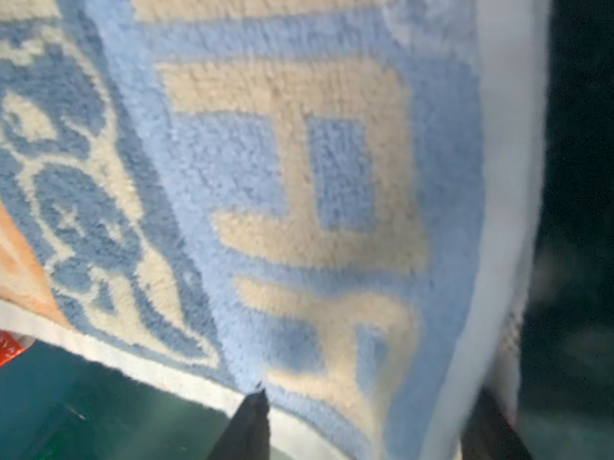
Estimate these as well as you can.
**Question:** Between the surface at (421, 377) and the surface at (364, 439), which is nearer the lens?
**Answer:** The surface at (421, 377)

**Question:** Which is further into the scene, the surface at (339, 383) or the surface at (125, 95)?
**Answer:** The surface at (339, 383)

**Question:** What's the distance from my viewpoint to the surface at (375, 165)? (in m)
**Answer:** 0.069 m

**Question:** I need to know: is the surface at (298, 7) over 0.12 m from the camera?
**Answer:** No

**Question:** How far away does the surface at (288, 356) sit from the point where this was shot? (in m)
**Answer:** 0.109 m

**Question:** Say how far the surface at (125, 95) is from the surface at (375, 165). (in m)
**Answer:** 0.047 m

**Question:** How far is the surface at (364, 439) located from the surface at (298, 7)? (in m)
**Answer:** 0.088 m

**Question:** Measure the straight-line distance from the surface at (339, 383) to the surface at (421, 377). (in m)
**Answer:** 0.022 m

